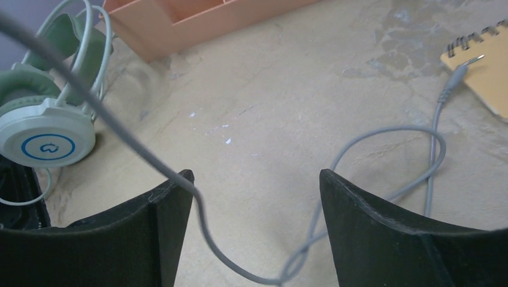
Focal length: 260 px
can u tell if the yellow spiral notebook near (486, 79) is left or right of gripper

right

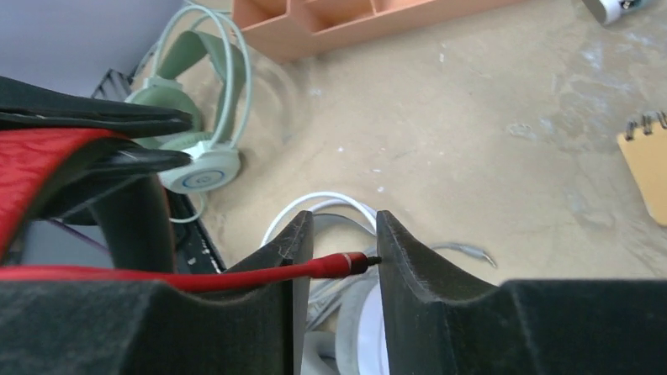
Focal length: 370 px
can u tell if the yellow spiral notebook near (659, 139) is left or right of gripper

right

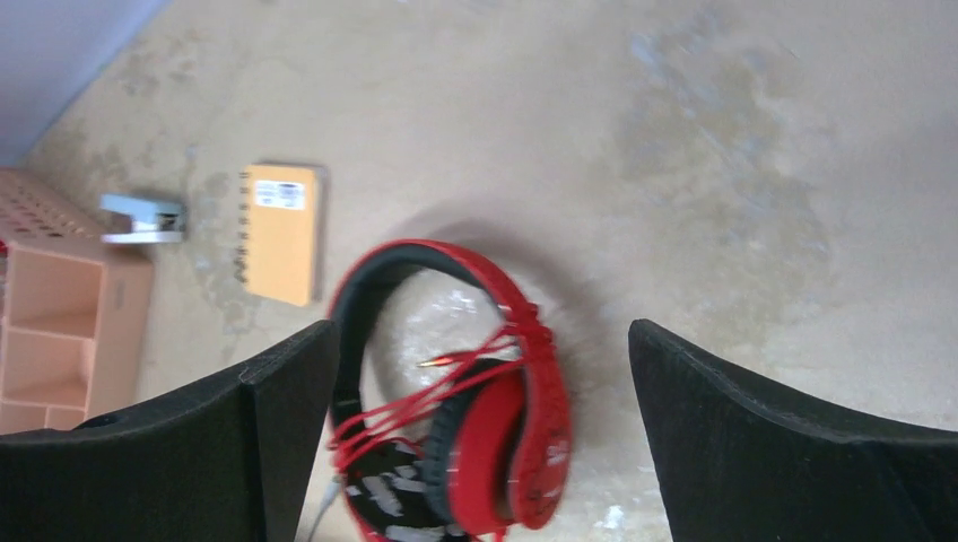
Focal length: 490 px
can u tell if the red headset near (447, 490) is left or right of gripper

left

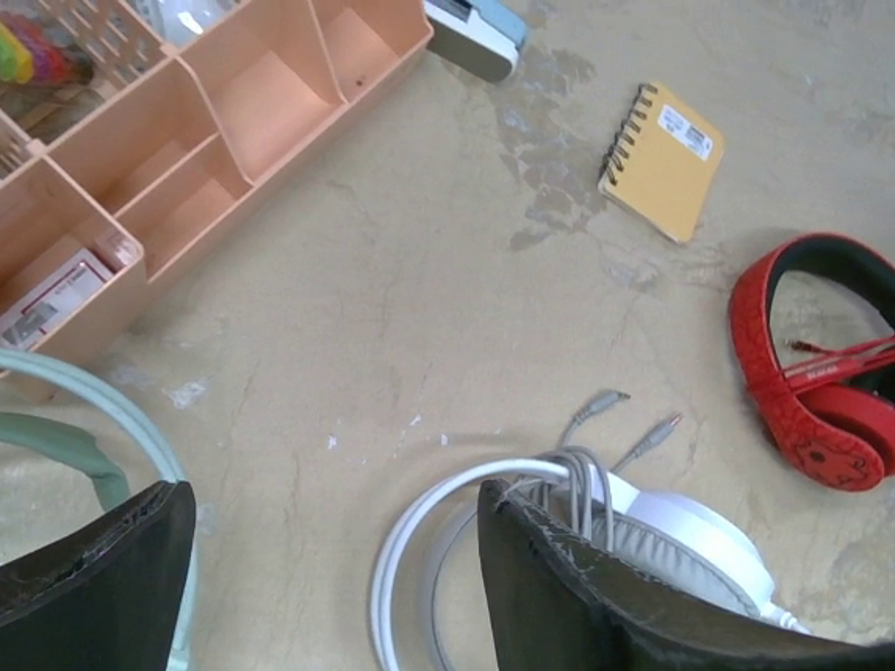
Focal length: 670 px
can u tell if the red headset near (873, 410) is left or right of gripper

right

